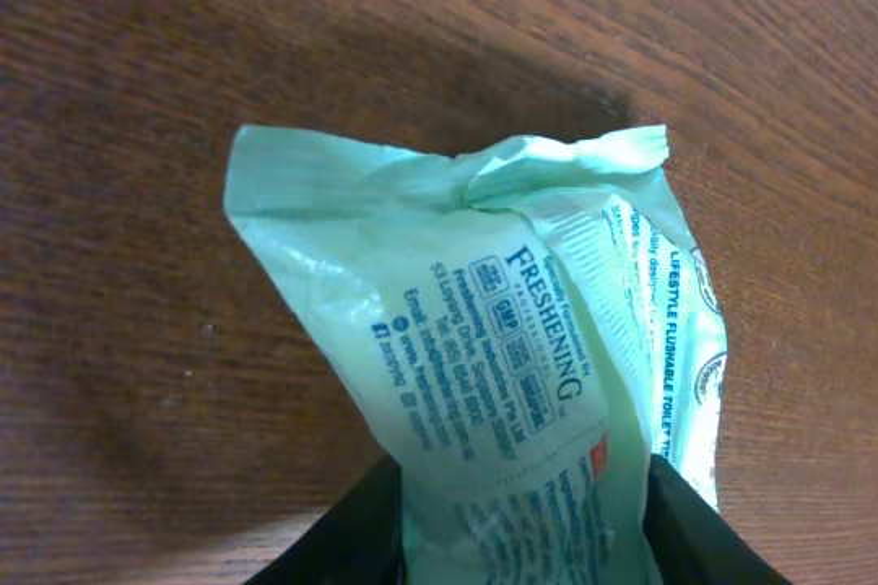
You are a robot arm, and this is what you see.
jaw alignment to the teal pouch: 0.3 centimetres to the left and 4.1 centimetres up
